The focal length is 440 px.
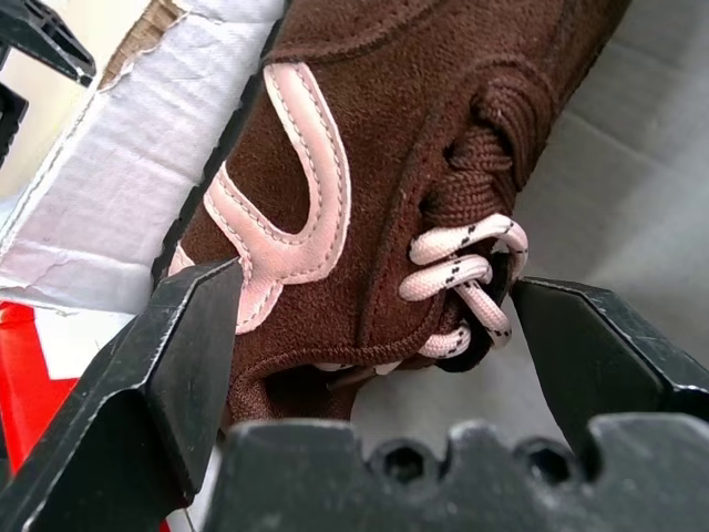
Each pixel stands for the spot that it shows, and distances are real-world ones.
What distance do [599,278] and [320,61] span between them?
9.0 cm

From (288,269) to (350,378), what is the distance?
40 mm

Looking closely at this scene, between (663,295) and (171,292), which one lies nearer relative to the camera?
(171,292)

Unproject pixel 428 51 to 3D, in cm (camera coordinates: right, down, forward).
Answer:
(1.7, -4.6, 9.2)

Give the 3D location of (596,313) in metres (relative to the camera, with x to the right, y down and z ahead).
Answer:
(0.042, 0.008, 0.073)

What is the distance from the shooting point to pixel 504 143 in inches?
3.80

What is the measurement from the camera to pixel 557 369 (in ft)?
0.273

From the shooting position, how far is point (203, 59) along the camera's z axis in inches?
4.79

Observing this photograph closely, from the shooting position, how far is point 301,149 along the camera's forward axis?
10.5 cm

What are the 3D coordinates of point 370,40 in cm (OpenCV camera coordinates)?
(0.5, -5.0, 9.6)

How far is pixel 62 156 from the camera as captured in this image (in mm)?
119

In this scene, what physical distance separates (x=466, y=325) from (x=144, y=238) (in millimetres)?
112

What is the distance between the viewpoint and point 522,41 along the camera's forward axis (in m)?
0.092

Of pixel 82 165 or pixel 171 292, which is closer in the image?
pixel 171 292

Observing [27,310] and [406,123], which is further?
[27,310]

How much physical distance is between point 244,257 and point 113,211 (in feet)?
0.176

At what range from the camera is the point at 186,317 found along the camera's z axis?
0.069 meters

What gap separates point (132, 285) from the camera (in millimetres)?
161

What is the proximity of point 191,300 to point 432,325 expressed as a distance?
0.056 meters

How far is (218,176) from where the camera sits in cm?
12.3

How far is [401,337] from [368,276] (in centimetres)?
1.6
